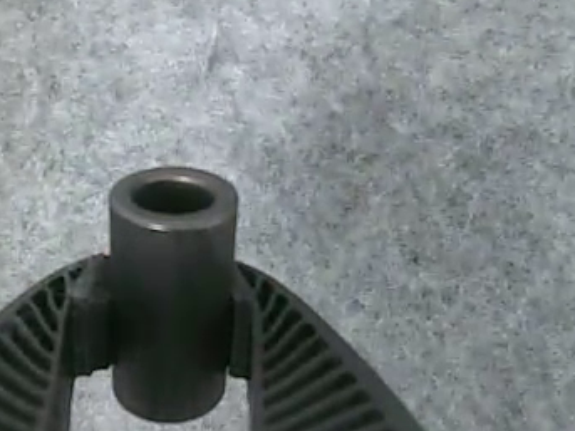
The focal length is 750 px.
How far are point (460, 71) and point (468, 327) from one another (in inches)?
2.89

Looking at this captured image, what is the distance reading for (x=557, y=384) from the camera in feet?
0.681

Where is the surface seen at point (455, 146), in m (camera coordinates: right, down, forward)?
(0.048, -0.020, 0.221)

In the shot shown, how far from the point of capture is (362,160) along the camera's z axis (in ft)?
0.726

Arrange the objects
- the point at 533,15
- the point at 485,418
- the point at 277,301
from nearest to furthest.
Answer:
the point at 277,301 → the point at 485,418 → the point at 533,15

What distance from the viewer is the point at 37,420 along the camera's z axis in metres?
0.092

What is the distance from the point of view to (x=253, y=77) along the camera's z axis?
22.7cm

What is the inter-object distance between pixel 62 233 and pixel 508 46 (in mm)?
142

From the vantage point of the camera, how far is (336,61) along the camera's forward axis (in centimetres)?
22.7

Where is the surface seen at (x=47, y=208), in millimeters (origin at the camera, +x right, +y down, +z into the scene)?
(-72, -2, 222)

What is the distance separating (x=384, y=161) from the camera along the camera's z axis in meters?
0.221

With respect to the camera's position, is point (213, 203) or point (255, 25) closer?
point (213, 203)

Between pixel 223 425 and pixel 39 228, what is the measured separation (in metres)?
0.078

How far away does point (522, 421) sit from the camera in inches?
8.12

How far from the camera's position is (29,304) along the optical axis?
0.111 metres

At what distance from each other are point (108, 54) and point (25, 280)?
0.074 metres

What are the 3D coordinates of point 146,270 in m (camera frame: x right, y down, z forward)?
(-0.021, 0.008, 0.112)

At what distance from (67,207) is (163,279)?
0.120 m

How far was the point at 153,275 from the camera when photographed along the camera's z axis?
4.41 inches

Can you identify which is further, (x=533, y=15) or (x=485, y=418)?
(x=533, y=15)

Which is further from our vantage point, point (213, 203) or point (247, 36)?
point (247, 36)

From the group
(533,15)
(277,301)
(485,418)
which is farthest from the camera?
(533,15)

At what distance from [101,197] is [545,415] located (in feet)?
0.440
